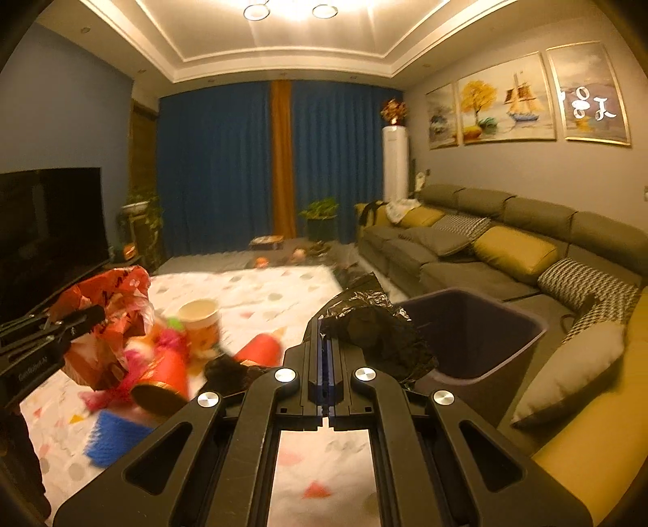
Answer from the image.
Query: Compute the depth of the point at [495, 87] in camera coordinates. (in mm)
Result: Approximately 1452 mm.
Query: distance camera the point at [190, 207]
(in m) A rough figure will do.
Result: Estimated at 3.07 m.
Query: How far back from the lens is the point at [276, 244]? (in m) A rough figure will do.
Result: Approximately 1.93 m.
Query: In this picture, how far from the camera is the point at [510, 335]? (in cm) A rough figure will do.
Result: I'd say 32 cm.
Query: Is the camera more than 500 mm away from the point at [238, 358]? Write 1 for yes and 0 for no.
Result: 0
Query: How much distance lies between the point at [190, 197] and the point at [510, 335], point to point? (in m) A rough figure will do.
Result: I'd say 3.61 m.
